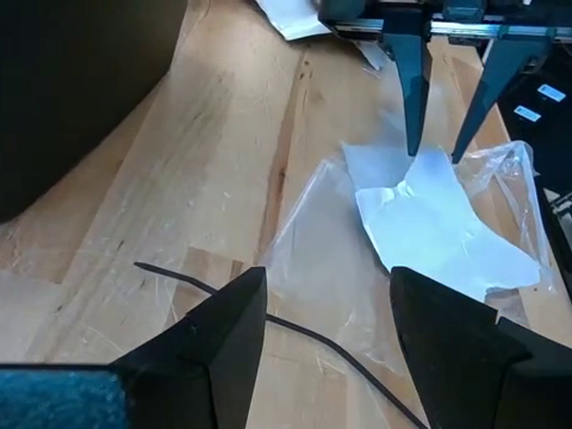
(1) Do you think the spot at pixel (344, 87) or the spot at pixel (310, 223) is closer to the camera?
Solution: spot at pixel (310, 223)
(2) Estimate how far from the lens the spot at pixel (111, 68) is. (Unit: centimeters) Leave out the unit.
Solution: 17.1
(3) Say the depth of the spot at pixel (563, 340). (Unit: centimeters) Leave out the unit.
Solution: 25.4
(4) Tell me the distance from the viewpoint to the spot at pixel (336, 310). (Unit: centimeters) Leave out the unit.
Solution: 19.9
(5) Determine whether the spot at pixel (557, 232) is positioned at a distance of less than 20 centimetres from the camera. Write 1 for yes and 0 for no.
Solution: 0
